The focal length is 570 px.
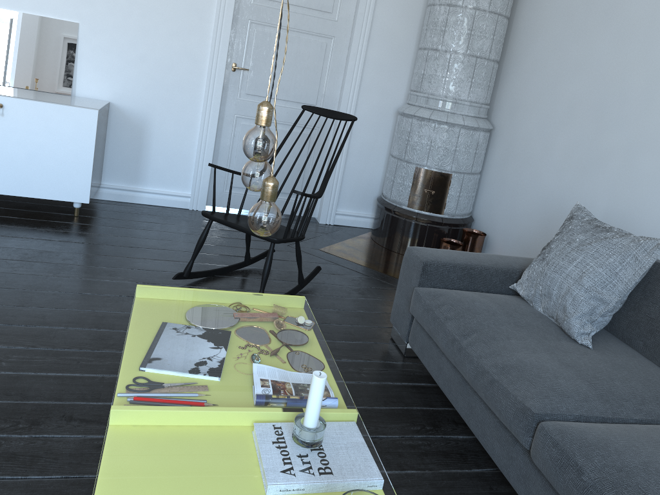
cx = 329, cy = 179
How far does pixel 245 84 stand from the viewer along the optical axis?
4348mm

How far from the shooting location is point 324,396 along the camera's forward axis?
1073 centimetres

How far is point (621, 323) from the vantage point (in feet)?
7.59

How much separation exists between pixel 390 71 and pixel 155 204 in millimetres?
2111

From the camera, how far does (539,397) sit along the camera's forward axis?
1.74 metres

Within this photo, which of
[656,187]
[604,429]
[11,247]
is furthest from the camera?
[11,247]

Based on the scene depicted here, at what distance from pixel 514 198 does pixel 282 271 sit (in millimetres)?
1686

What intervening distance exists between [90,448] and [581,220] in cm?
210

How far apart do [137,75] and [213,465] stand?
784cm

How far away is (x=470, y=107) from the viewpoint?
4.07 meters

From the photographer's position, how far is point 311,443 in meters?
1.27

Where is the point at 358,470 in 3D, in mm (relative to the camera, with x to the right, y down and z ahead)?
(516, 5359, 10453)

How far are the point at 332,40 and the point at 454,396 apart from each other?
9.85 feet

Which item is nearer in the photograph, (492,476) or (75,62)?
(492,476)

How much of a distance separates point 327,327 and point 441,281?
2.05 ft

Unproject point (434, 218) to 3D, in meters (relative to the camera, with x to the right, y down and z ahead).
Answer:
(0.76, 0.28, 4.14)

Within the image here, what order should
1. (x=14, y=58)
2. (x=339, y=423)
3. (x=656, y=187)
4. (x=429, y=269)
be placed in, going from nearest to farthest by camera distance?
(x=429, y=269) < (x=656, y=187) < (x=14, y=58) < (x=339, y=423)

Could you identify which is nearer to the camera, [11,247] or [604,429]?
[604,429]

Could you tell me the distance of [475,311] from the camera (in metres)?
2.32

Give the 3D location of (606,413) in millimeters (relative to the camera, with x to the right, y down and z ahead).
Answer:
(851, 720, 1749)

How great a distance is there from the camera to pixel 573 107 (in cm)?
345

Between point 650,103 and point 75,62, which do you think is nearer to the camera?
point 650,103

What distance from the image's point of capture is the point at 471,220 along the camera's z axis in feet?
14.2
